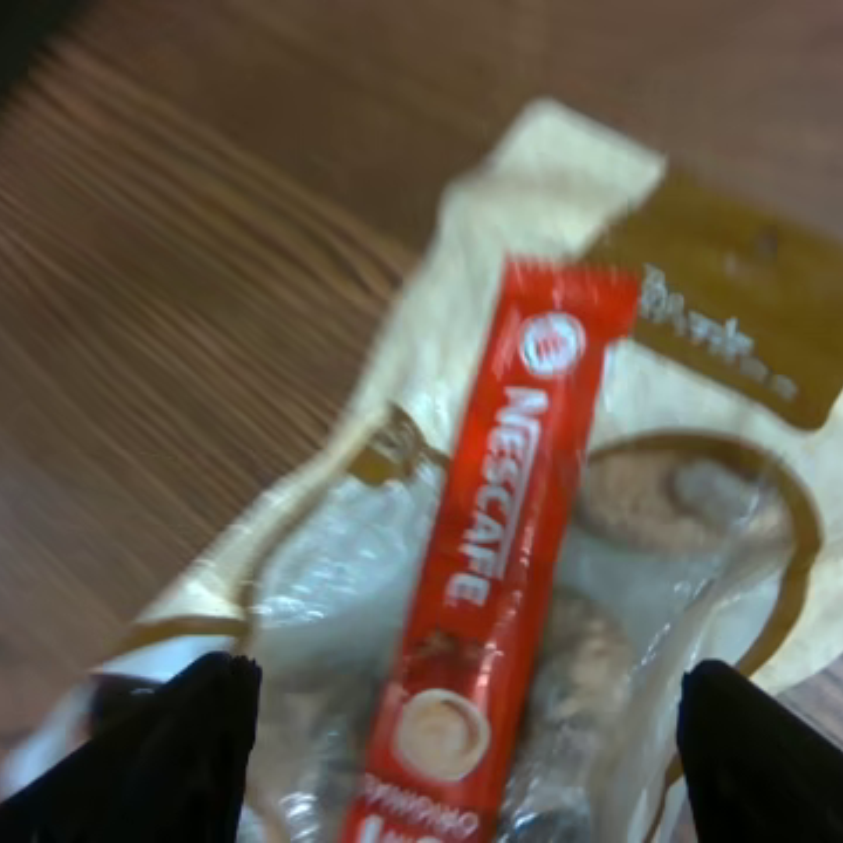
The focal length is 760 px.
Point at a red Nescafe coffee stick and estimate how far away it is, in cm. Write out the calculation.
Location: (460, 680)
Edge pixels: (430, 541), (551, 576)
Size in pixels = √((551 - 430)² + (576 - 541)²) = 126 px
Physical size ≈ 2.7 cm
Distance = focal length · physical size / size in pixels = 760 · 2.7 / 126 = 16.3 cm
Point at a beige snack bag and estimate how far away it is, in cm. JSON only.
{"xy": [834, 413], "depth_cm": 16.6}
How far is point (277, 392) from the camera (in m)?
0.222
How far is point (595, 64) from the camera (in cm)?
22.5
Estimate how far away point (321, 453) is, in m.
0.214
